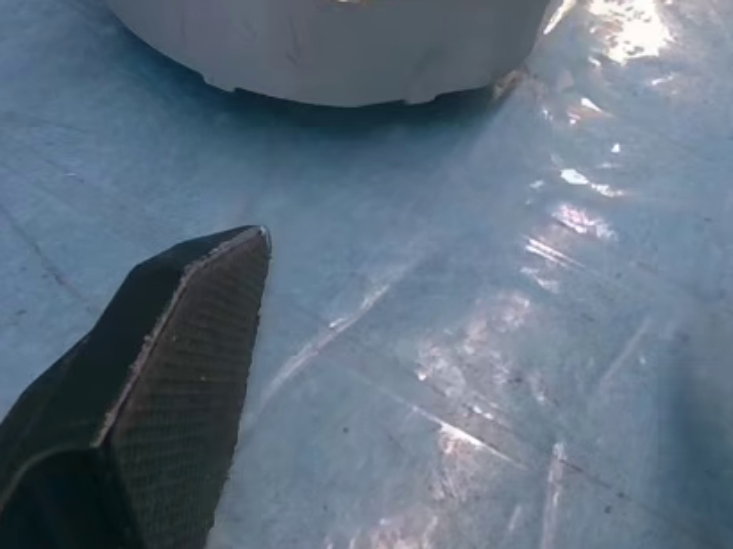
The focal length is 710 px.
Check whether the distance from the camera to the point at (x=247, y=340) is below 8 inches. Yep
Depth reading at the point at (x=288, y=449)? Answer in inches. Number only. 3.8
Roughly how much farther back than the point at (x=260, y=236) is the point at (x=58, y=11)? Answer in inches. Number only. 1.5
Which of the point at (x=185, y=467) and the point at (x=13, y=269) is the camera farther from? point at (x=13, y=269)
